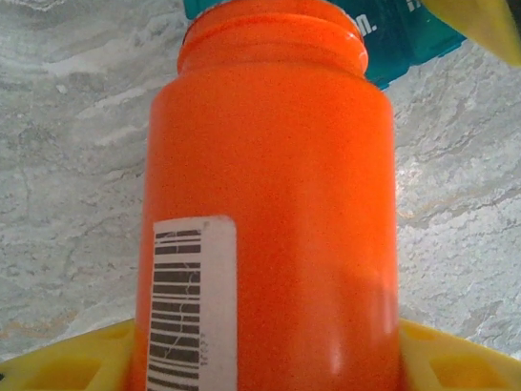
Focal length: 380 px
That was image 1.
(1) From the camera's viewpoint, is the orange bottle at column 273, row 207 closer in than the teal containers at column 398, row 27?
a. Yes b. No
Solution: a.
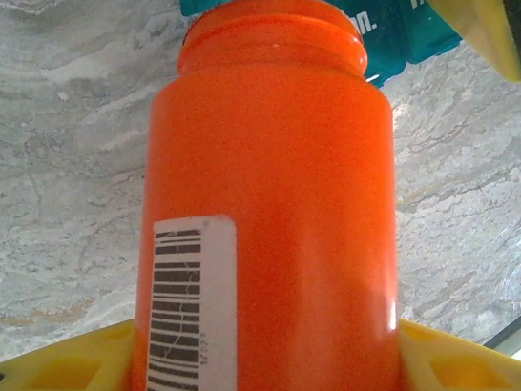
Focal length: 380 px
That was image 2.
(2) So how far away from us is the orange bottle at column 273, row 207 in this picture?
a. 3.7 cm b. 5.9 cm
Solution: b.
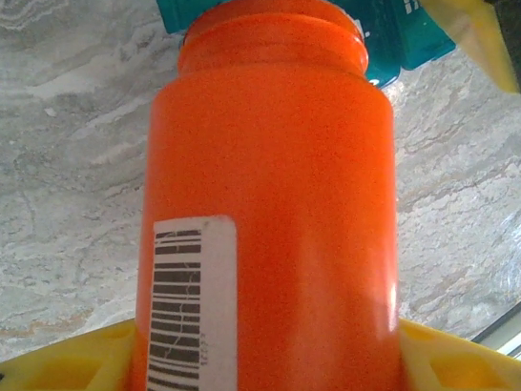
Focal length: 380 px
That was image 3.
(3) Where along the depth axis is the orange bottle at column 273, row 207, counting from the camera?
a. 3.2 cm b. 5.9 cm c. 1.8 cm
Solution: b.
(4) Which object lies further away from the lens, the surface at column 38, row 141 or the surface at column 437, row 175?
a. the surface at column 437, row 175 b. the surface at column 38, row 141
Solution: a.
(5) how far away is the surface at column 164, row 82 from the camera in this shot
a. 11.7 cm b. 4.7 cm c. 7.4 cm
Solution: a.
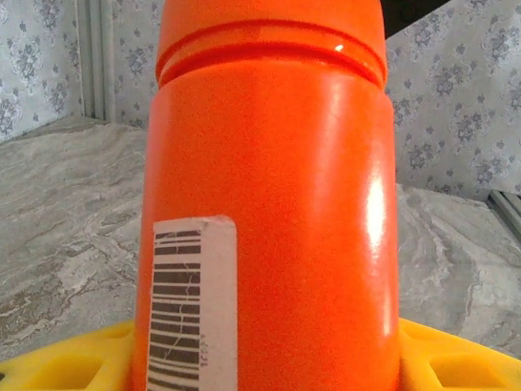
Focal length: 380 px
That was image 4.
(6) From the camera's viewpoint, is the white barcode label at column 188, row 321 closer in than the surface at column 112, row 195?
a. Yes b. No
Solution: a.
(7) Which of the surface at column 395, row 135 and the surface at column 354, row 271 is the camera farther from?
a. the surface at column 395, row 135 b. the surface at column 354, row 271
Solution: a.
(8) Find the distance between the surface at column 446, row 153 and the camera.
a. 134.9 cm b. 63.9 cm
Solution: b.
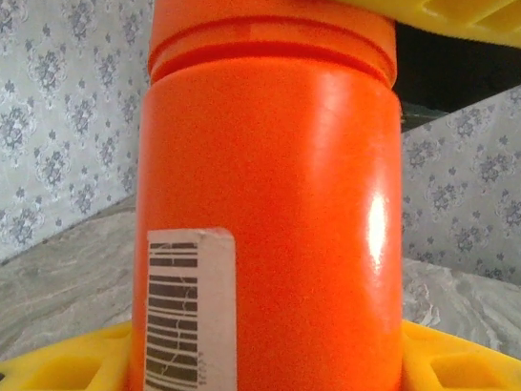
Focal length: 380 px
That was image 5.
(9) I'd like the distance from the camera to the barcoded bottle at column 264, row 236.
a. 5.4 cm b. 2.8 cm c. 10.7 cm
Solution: a.
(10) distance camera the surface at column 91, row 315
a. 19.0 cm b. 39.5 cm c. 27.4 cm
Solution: b.
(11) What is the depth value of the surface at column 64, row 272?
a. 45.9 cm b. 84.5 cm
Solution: a.
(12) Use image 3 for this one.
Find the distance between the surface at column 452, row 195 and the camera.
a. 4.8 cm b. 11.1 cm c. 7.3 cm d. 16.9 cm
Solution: d.
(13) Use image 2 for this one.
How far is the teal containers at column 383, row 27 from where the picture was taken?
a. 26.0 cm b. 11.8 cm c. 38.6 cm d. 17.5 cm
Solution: b.
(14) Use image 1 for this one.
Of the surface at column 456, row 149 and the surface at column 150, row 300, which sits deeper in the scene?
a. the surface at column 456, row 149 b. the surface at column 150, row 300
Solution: a.
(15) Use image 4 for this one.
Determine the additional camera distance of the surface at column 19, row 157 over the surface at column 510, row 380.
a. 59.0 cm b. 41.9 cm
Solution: b.
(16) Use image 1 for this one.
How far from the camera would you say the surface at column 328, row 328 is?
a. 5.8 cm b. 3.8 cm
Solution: a.
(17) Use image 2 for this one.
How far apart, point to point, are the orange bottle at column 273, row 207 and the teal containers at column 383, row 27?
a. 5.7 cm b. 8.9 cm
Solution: b.
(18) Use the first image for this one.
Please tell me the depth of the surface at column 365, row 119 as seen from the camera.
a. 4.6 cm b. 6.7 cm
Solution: b.
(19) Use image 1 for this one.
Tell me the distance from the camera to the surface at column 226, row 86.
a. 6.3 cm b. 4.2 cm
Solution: a.
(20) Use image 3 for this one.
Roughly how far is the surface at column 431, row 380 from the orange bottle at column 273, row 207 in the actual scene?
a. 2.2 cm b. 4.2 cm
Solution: b.
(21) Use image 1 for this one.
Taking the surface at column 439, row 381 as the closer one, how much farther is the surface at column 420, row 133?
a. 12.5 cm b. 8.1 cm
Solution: b.
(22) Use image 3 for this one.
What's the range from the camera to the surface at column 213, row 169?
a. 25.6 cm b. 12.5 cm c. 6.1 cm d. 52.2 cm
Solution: c.
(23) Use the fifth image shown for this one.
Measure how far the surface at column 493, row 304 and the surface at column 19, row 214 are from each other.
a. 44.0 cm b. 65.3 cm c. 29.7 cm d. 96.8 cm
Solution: b.
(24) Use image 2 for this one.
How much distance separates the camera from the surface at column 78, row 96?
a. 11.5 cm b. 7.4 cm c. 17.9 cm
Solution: a.
